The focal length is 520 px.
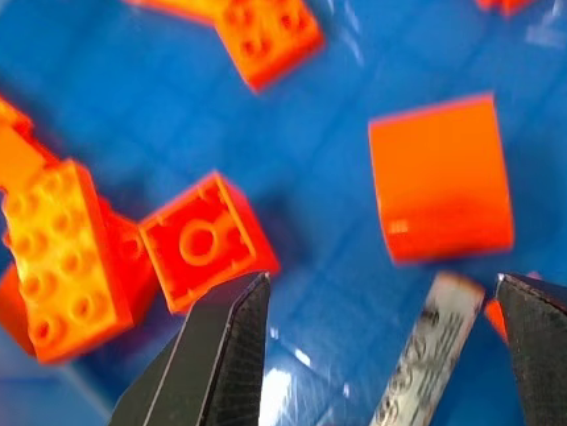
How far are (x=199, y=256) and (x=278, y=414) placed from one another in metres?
0.052

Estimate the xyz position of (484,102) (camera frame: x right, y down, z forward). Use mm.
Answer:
(53, -29, 137)

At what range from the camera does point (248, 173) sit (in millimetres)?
181

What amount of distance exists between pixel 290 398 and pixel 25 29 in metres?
0.205

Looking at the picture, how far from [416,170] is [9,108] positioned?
169 mm

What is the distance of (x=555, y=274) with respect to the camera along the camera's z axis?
13.6 cm

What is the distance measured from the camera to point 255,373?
83 millimetres

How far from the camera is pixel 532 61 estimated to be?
0.160 m

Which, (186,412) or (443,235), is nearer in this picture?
(186,412)

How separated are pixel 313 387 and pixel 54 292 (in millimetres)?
83

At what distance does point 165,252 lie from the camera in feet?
0.512

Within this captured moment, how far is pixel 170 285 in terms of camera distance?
0.493 feet

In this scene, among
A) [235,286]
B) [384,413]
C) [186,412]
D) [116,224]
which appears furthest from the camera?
[116,224]

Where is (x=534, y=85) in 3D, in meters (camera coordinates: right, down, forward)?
(0.077, -0.039, 0.157)

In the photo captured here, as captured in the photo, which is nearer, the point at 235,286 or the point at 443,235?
the point at 235,286

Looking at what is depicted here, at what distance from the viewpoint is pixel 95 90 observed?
8.59 inches

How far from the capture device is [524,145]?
15.1 cm

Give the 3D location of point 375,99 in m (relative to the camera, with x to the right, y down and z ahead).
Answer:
(0.031, -0.037, 0.174)

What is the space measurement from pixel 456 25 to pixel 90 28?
0.153 m

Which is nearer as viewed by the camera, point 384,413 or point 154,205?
point 384,413

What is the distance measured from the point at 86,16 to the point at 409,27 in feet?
0.466

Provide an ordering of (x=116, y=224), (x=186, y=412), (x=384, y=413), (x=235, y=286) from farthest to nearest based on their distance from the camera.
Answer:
1. (x=116, y=224)
2. (x=384, y=413)
3. (x=235, y=286)
4. (x=186, y=412)

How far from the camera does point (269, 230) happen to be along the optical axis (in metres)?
0.170
